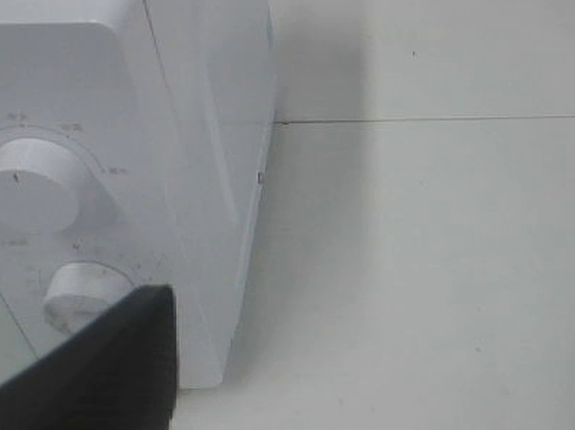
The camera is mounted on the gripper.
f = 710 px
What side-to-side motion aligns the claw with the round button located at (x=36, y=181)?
Relative to the jaws, the side-to-side position of the round button located at (x=36, y=181) is 5.0 inches to the left.
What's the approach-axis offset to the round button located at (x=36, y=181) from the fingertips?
The round button located at (x=36, y=181) lies ahead of the gripper tips, along the gripper axis, by 6.0 inches.
